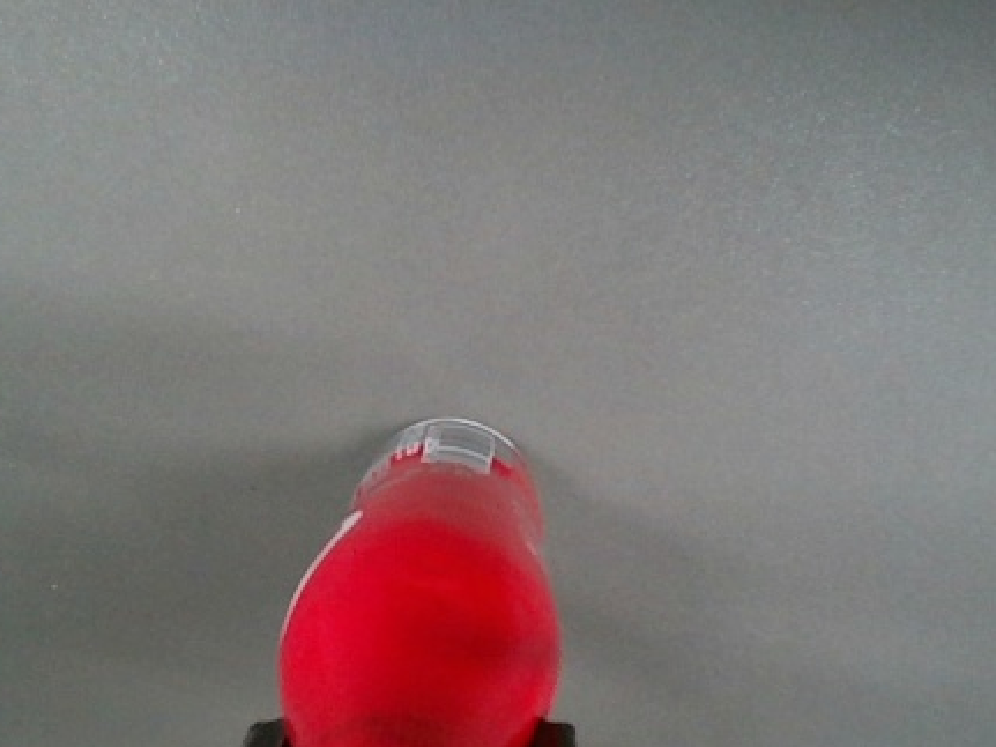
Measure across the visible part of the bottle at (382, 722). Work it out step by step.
Actual size ≈ 3.8 cm
Edge pixels: (282, 707), (527, 745)
Apparent size = √((527 - 282)² + (745 - 707)²) = 248 px
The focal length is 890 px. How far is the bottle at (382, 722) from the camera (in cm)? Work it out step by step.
Distance from the camera = focal length × actual size / apparent size = 890 × 3.8 / 248 = 13.6 cm
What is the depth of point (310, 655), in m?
0.141
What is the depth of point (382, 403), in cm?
26.3
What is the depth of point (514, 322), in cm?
25.8
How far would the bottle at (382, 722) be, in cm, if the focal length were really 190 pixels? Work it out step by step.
Distance from the camera = focal length × actual size / apparent size = 190 × 3.8 / 248 = 2.9 cm
